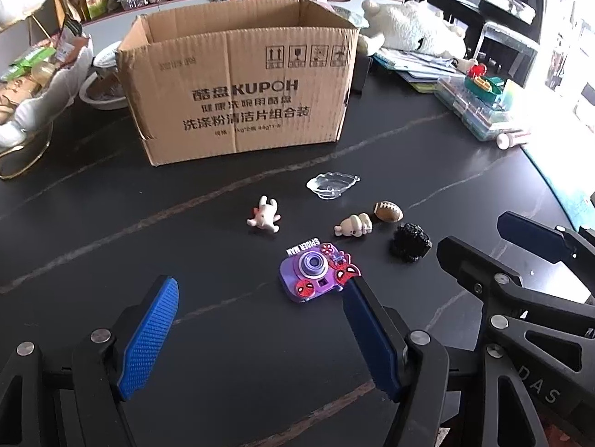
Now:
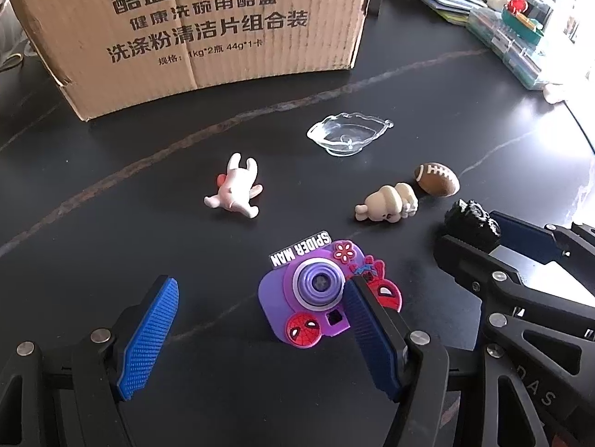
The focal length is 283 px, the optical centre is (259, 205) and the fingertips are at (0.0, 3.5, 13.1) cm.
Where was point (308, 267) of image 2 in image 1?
[307, 254]
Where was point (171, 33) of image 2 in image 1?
[226, 117]
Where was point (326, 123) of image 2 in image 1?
[318, 179]
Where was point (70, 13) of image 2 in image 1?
[163, 94]
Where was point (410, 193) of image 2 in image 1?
[367, 219]
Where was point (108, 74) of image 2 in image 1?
[180, 137]
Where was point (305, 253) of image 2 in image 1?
[306, 249]
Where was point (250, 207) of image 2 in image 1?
[274, 226]
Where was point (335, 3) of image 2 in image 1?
[327, 100]
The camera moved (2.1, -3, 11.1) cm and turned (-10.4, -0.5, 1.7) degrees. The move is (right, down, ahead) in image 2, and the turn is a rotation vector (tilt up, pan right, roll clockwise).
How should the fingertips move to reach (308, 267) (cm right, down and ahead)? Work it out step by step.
Match in image 1: (307, 254)
Lens distortion: small
With the camera's turn undone = (307, 254) rotated by (10.4, 0.5, -1.7) degrees = (310, 201)
Shift in y = 201 − 267 = -66 px
Pixels from centre = 201 − 205 = -4 px
Depth = (focal length × move down − pixels from centre × move ahead) / shift = (283 × (-3) − (-4) × 11.1) / (-66) = (-849 − (-44.4)) / (-66) = -804.6 / (-66) = 12.2 cm
Right of the camera = (x − centre x) × depth / focal length = (308 − 259) × 12.2 / 283 = 2.1 cm
Down from the camera = (y − centre y) × depth / focal length = (267 − 205) × 12.2 / 283 = 2.7 cm
Offset = (right, down, depth) − fingertips = (2.1, 2.7, 12.2) − (0.0, 3.5, 13.1) = (2.1, -0.8, -0.9) cm
Between the fingers? maybe
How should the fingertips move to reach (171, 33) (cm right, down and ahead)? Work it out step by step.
Match in image 1: (226, 117)
Lens distortion: too large to triangulate
Depth by eye ≈ 15.2 cm
Right of the camera ≈ -5.7 cm
Down from the camera ≈ -11.1 cm
Offset = (right, down, depth) − fingertips = (-5.7, -11.1, 15.2) − (0.0, 3.5, 13.1) = (-5.7, -14.6, 2.1) cm
Between the fingers? no
